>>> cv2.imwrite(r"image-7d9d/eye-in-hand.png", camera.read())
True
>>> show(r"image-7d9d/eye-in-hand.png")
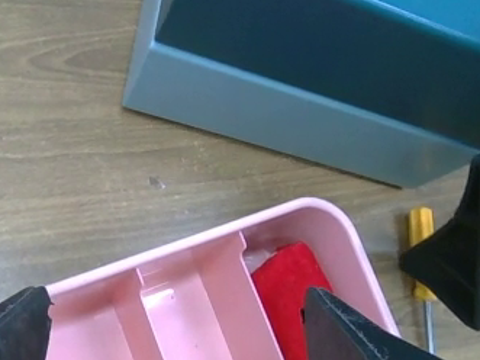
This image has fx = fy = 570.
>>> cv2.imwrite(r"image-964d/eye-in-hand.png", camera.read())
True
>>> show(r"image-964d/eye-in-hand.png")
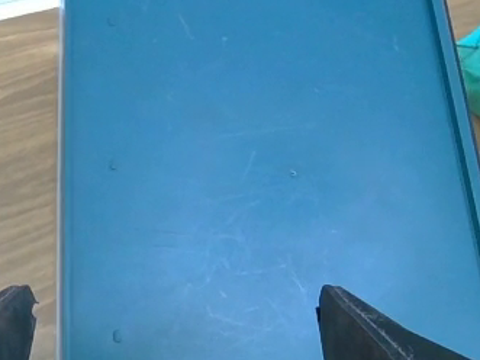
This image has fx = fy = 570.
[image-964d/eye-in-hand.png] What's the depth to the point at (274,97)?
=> 0.311 meters
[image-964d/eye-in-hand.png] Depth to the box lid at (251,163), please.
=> 0.292 meters
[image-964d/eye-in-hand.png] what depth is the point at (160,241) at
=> 0.261 meters
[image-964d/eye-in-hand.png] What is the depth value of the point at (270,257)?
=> 0.276 meters
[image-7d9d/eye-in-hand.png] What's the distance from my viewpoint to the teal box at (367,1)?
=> 0.271 meters
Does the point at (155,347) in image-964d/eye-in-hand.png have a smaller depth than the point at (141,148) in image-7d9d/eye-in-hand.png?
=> yes
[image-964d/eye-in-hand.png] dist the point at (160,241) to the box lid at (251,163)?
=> 0.064 meters
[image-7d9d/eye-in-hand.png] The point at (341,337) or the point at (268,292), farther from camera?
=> the point at (268,292)
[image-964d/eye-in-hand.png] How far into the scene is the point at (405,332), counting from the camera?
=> 0.110 meters
